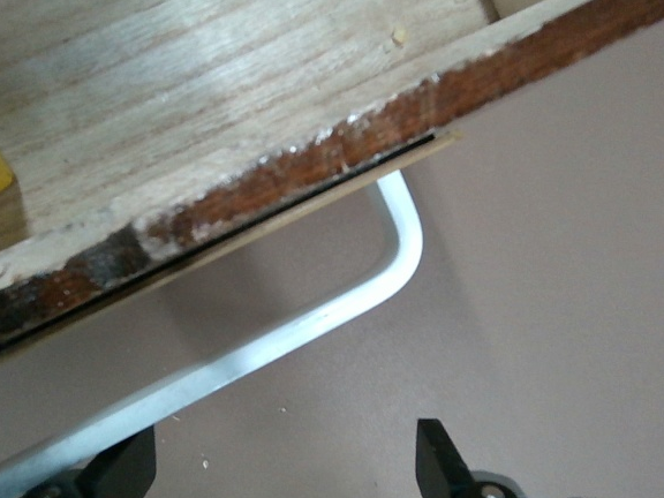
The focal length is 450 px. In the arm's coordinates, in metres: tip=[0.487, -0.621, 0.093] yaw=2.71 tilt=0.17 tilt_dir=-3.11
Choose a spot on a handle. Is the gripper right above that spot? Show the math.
Handle: at (287, 339)
Spot straight below the gripper: (269, 377)
Gap right in the picture ~ -0.002 m
Gap up in the picture ~ 0.044 m
Picture right, in the arm's axes = (cos(yaw), sin(yaw)) = (cos(2.71), sin(2.71)) = (-0.908, 0.418)
Picture up, in the arm's axes = (-sin(yaw), cos(yaw)) = (-0.418, -0.908)
Move = gap right * picture right + gap up * picture up = -0.002 * (-0.908, 0.418) + 0.044 * (-0.418, -0.908) = (-0.017, -0.041) m
Goal = tip + move = (0.487, -0.621) + (-0.017, -0.041) = (0.470, -0.662) m
Distance to move = sqrt((-0.017)**2 + (-0.041)**2) = 0.044 m
Lined up (within 0.02 m)? 0.044 >= 0.02, so no
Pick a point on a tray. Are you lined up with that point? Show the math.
Tray: at (171, 98)
Spot straight below the gripper: (269, 377)
Gap right in the picture ~ -0.041 m
Gap up in the picture ~ 0.135 m
Picture right, in the arm's axes = (cos(yaw), sin(yaw)) = (cos(2.71), sin(2.71)) = (-0.908, 0.418)
Picture up, in the arm's axes = (-sin(yaw), cos(yaw)) = (-0.418, -0.908)
Move = gap right * picture right + gap up * picture up = -0.041 * (-0.908, 0.418) + 0.135 * (-0.418, -0.908) = (-0.019, -0.140) m
Goal = tip + move = (0.487, -0.621) + (-0.019, -0.140) = (0.468, -0.761) m
Distance to move = sqrt((-0.019)**2 + (-0.140)**2) = 0.141 m
Lined up (within 0.02 m)? 0.141 >= 0.02, so no
